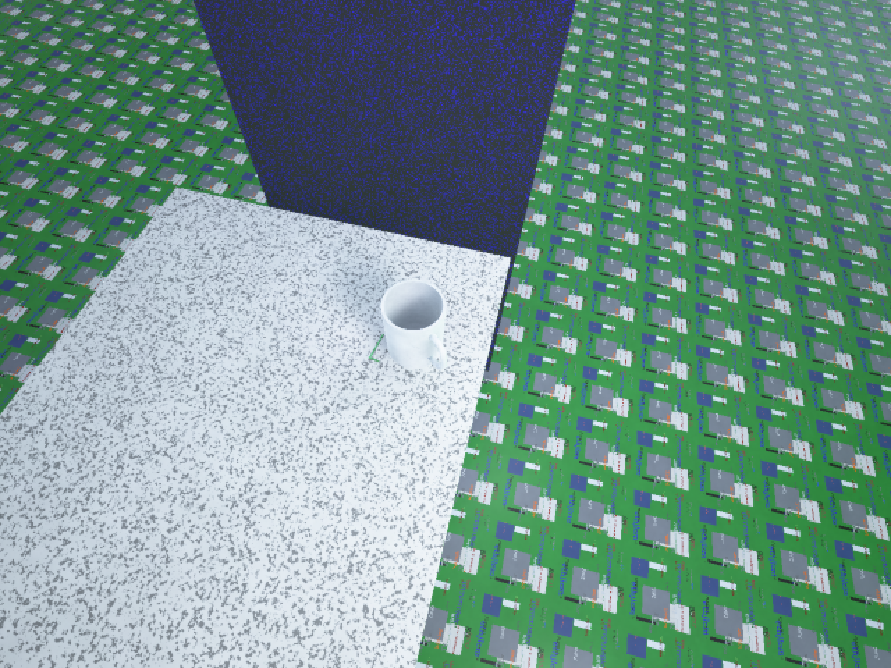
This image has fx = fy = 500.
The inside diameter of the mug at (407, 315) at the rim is 0.085 metres.
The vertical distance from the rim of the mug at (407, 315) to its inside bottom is 0.111 metres.
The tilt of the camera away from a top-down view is 31 degrees.
